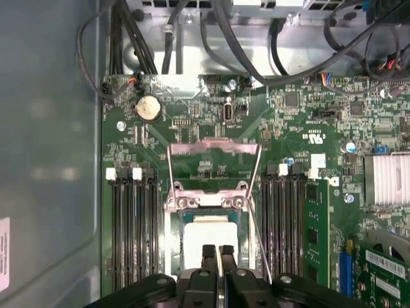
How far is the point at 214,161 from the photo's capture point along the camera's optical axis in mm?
216

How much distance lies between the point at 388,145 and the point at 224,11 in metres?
0.184

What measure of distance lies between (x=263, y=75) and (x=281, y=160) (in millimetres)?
81

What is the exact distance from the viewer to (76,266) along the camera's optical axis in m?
0.173

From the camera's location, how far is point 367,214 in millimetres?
218

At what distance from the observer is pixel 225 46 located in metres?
0.233

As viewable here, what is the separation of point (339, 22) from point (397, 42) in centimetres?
5.4

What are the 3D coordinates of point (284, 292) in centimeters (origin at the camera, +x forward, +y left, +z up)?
(10.1, -3.2, -5.4)

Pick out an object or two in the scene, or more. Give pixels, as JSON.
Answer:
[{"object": "pale square", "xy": [205, 241]}, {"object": "cpu cover", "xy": [213, 147]}]

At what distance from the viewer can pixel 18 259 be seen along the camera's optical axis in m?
0.115

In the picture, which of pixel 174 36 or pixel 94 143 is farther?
pixel 174 36

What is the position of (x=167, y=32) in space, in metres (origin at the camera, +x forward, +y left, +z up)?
(0.231, 0.033, 0.113)

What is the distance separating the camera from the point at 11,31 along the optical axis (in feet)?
0.342

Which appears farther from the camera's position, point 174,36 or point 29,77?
point 174,36

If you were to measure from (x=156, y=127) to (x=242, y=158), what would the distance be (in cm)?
7.8

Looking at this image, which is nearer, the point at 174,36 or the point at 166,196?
the point at 166,196

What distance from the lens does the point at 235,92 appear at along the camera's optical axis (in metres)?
0.219

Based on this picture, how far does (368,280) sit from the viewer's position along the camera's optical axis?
186mm
